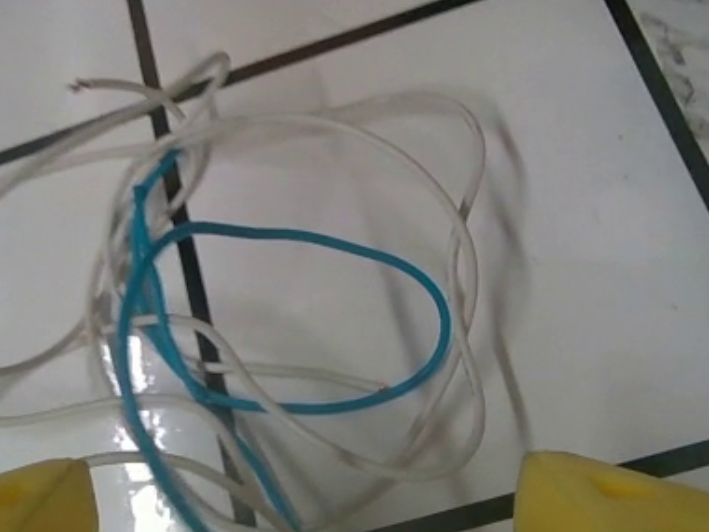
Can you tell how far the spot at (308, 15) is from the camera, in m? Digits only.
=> 0.163
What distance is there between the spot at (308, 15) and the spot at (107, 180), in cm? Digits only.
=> 5.8
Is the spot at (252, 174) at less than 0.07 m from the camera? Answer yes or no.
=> No
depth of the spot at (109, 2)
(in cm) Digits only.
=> 17.1
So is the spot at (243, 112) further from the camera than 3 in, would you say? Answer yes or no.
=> Yes
